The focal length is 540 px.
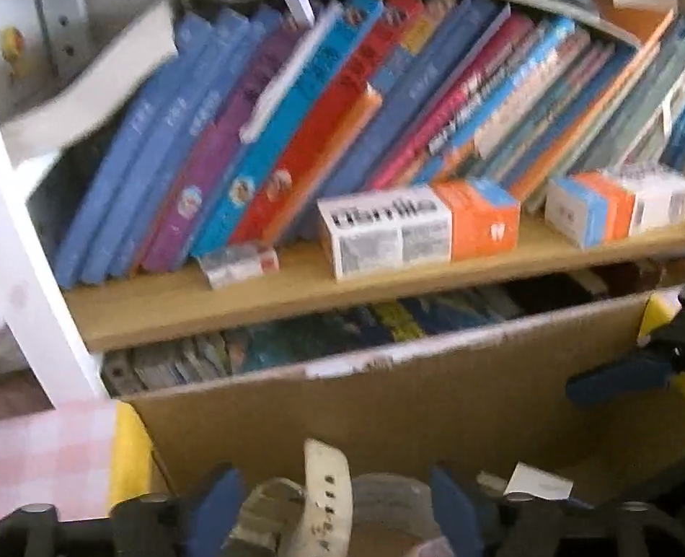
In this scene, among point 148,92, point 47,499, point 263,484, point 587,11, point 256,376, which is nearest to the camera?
point 256,376

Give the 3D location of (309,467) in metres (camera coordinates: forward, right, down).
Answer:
(0.199, -0.013, 0.073)

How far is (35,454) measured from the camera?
0.312 m

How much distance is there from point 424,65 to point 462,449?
0.272 meters

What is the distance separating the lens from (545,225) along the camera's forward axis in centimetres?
43.0

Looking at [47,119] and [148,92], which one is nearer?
[47,119]

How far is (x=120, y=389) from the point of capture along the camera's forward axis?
1.293 ft

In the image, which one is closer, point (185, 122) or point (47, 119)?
point (47, 119)

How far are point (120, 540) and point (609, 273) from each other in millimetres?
586

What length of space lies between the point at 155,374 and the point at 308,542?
28.4 centimetres

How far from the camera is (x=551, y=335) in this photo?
0.699 ft

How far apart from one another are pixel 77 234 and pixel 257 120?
16.3 centimetres

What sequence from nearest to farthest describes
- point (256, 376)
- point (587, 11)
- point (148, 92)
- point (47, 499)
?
point (256, 376) → point (47, 499) → point (148, 92) → point (587, 11)

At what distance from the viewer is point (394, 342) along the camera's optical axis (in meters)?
0.474

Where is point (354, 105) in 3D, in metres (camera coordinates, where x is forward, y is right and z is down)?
(0.371, 0.008, -0.124)

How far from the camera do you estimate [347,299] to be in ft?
1.244

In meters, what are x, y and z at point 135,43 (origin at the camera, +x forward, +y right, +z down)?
(0.284, -0.121, -0.143)

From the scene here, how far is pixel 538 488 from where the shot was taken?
0.687ft

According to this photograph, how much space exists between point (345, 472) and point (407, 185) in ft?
0.860

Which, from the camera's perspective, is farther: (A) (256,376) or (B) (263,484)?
(B) (263,484)

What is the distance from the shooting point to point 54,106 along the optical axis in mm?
284

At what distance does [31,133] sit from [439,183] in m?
0.301

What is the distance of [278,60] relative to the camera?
0.350 meters
